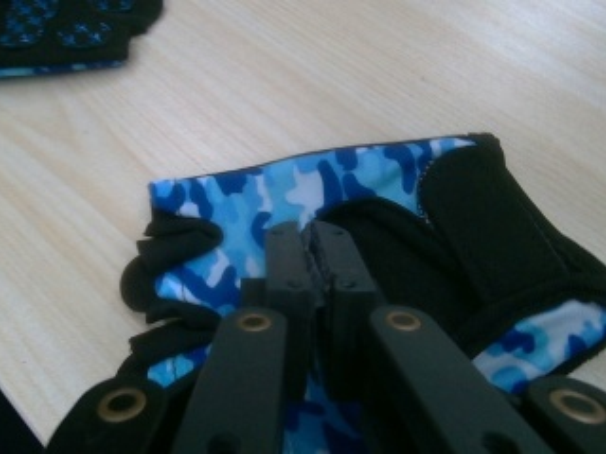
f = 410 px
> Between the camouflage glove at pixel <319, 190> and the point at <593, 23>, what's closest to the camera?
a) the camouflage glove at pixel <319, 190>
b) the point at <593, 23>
a
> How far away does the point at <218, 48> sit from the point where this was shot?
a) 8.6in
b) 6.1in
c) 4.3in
b
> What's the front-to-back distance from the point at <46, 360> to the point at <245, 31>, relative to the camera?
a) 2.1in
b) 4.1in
a
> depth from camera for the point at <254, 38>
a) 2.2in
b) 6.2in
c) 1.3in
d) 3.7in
b
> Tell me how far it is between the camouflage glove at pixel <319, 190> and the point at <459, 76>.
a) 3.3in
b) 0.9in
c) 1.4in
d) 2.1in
a
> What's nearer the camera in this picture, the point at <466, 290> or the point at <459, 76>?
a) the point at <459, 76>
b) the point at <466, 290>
b
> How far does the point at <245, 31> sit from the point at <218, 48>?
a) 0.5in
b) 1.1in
a
